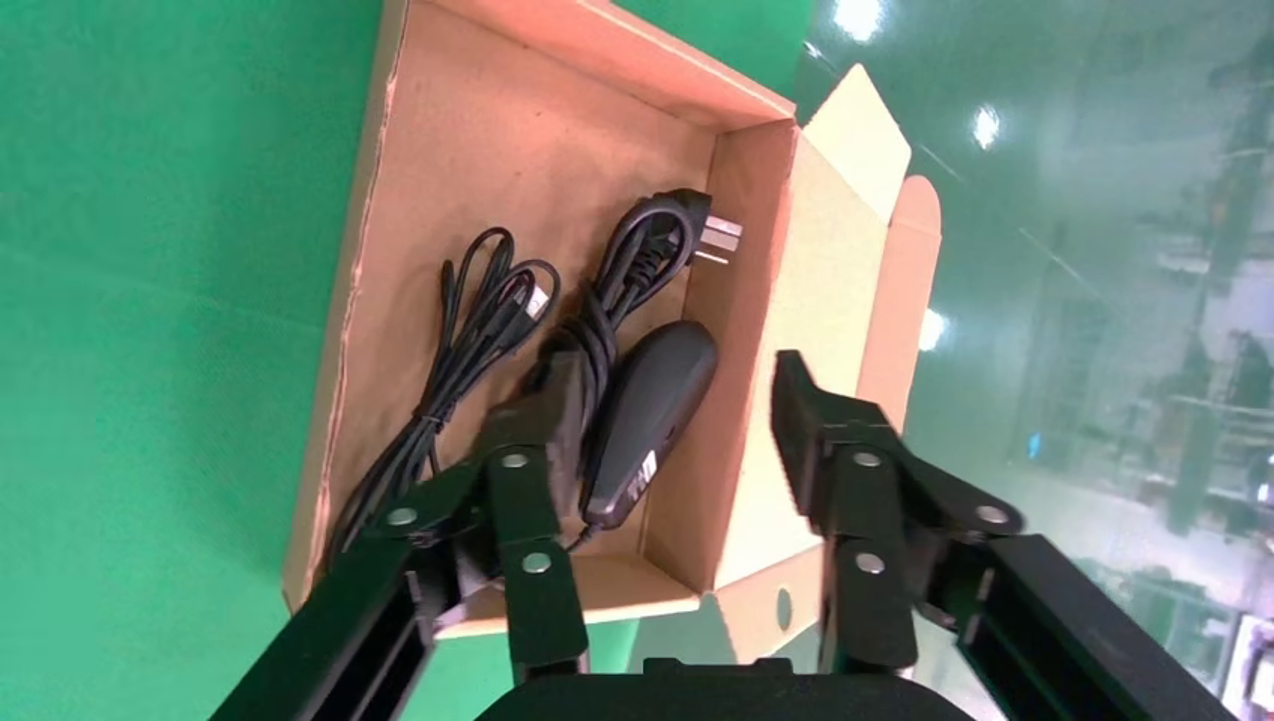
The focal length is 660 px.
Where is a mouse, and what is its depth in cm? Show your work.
Pixel: (649, 403)
Opposite edges: (583, 508), (696, 322)
Size in the image = √((696 − 583)² + (508 − 322)²) = 218 px
Actual size ≈ 9.6 cm
Distance from the camera = focal length × actual size / size in the image = 660 × 9.6 / 218 = 29.1 cm
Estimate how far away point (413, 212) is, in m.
0.243
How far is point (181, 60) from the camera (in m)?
0.200
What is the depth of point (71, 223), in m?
0.190
